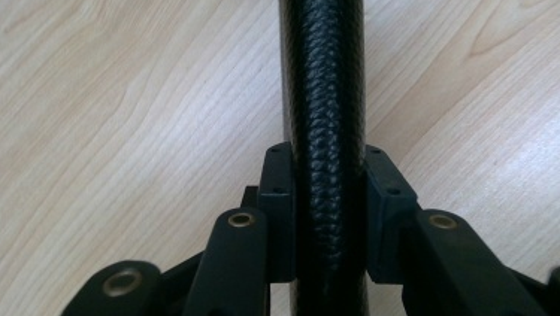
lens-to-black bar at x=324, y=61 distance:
8.5 centimetres
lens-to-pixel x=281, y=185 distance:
8.2 centimetres
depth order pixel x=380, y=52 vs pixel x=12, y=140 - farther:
pixel x=12, y=140
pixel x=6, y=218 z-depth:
21.0 centimetres
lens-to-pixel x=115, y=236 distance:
19.2 centimetres
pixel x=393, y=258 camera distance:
7.9 centimetres
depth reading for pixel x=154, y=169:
18.8 centimetres
